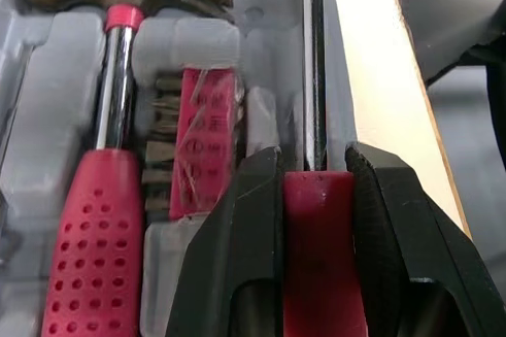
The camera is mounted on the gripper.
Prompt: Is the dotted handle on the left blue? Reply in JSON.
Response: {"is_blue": false, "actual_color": "red"}

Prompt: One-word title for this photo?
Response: Toolkit

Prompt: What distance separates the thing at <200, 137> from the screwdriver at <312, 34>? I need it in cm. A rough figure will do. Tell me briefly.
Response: Roughly 4 cm in a straight line.

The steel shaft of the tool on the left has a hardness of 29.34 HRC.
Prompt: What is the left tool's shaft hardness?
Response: 29.34 HRC

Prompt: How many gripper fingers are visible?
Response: Two gripper fingers

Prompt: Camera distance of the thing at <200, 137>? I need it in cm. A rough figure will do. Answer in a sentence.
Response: The camera is 12 cm from the thing at <200, 137>.

